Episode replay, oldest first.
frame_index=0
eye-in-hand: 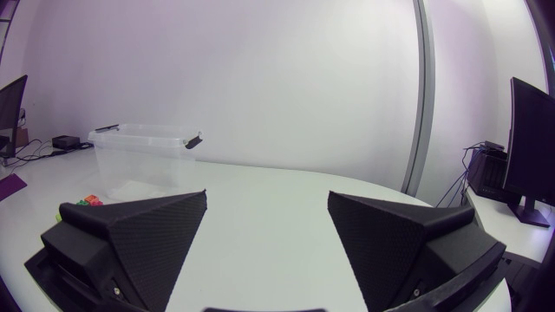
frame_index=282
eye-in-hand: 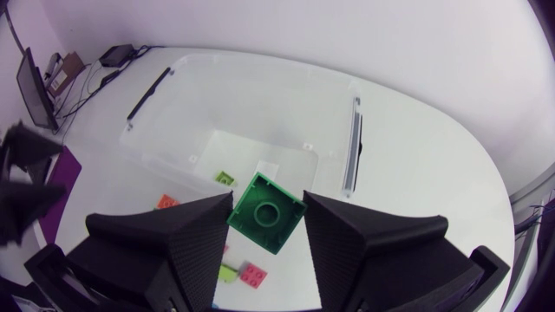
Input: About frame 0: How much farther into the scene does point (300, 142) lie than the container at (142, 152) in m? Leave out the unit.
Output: 0.449
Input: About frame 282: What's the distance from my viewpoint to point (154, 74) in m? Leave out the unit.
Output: 0.566
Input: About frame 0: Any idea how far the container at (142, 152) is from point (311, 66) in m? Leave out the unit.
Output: 0.664
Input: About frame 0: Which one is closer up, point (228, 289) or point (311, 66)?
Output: point (228, 289)
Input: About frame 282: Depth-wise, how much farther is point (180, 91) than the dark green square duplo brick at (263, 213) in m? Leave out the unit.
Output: 0.170
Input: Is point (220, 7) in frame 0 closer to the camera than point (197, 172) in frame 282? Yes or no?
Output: No.
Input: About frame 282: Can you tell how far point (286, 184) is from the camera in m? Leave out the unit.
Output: 0.344
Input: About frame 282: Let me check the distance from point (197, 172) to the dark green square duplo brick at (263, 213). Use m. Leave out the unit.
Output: 0.281
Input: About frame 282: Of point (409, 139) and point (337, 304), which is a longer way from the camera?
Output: point (409, 139)
